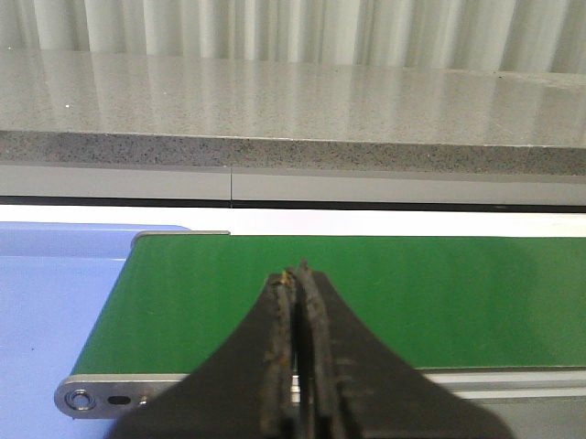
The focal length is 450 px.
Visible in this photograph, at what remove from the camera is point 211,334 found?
27.3 centimetres

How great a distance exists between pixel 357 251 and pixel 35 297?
11.08 inches

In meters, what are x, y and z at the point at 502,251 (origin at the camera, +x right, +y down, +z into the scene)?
(0.173, 0.043, 0.376)

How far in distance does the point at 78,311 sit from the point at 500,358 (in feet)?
1.059

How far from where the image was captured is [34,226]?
450 mm

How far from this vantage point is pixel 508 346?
0.275 metres

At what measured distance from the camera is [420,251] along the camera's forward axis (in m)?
0.369

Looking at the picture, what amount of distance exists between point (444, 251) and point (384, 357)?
1.029 feet

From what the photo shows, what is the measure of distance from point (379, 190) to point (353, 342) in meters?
0.514

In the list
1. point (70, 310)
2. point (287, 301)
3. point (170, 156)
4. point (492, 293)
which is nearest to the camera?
point (287, 301)

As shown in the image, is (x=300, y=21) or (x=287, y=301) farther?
(x=300, y=21)

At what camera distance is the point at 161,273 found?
32.8 centimetres

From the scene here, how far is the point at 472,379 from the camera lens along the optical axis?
0.258 metres

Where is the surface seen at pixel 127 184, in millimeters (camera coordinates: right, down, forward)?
(-208, -19, 564)

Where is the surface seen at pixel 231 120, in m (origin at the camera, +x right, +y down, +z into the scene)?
(-0.084, -0.106, 0.602)

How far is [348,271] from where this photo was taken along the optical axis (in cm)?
34.0

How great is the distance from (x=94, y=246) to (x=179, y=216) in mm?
118

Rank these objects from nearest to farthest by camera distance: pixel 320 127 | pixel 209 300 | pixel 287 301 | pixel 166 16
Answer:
pixel 287 301
pixel 209 300
pixel 320 127
pixel 166 16

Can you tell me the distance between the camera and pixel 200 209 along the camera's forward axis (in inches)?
22.32

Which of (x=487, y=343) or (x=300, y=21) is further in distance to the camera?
(x=300, y=21)

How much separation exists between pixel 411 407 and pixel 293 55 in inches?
43.26

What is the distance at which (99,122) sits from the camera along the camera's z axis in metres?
0.562
